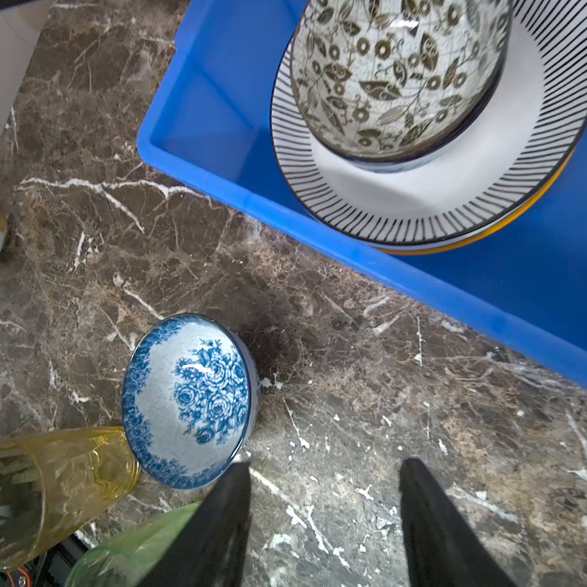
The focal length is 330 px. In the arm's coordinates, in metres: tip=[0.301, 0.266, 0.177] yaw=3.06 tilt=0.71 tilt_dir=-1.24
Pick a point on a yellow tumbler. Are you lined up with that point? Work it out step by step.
Yellow tumbler: at (50, 488)
Where the gripper would land, going straight down: (394, 398)
Offset right in the picture ≈ -0.231 m
Offset up in the picture ≈ -0.054 m
Picture right, in the arm's axes = (cos(yaw), sin(yaw)) = (cos(3.06), sin(3.06)) = (-0.997, 0.082)
Picture up, in the arm's axes = (-sin(yaw), cos(yaw)) = (-0.082, -0.997)
Move = offset right · picture right + offset up · picture up = -0.231 · (-0.997, 0.082) + (-0.054) · (-0.082, -0.997) = (0.235, 0.035) m
Target = tip + move = (0.301, 0.266) + (0.235, 0.035) = (0.536, 0.301) m
Distance to move = √(0.235² + 0.035²) = 0.238 m
Lined up (within 0.02 m)? 0.238 ≥ 0.02, so no
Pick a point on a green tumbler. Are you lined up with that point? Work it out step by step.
Green tumbler: at (130, 549)
Where the gripper would land, going straight down: (394, 398)
Offset right in the picture ≈ -0.157 m
Offset up in the picture ≈ -0.080 m
Picture right, in the arm's axes = (cos(yaw), sin(yaw)) = (cos(3.06), sin(3.06)) = (-0.997, 0.082)
Picture up, in the arm's axes = (-sin(yaw), cos(yaw)) = (-0.082, -0.997)
Move = offset right · picture right + offset up · picture up = -0.157 · (-0.997, 0.082) + (-0.080) · (-0.082, -0.997) = (0.163, 0.067) m
Target = tip + move = (0.301, 0.266) + (0.163, 0.067) = (0.464, 0.333) m
Distance to move = √(0.163² + 0.067²) = 0.176 m
Lined up (within 0.02 m)? 0.176 ≥ 0.02, so no
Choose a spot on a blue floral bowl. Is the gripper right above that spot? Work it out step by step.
Blue floral bowl: at (189, 401)
Where the gripper would land, going straight down: (394, 398)
Offset right in the picture ≈ -0.175 m
Offset up in the picture ≈ -0.006 m
Picture right, in the arm's axes = (cos(yaw), sin(yaw)) = (cos(3.06), sin(3.06)) = (-0.997, 0.082)
Picture up, in the arm's axes = (-sin(yaw), cos(yaw)) = (-0.082, -0.997)
Move = offset right · picture right + offset up · picture up = -0.175 · (-0.997, 0.082) + (-0.006) · (-0.082, -0.997) = (0.175, -0.008) m
Target = tip + move = (0.301, 0.266) + (0.175, -0.008) = (0.476, 0.258) m
Distance to move = √(0.175² + (-0.008)²) = 0.175 m
Lined up (within 0.02 m)? 0.175 ≥ 0.02, so no
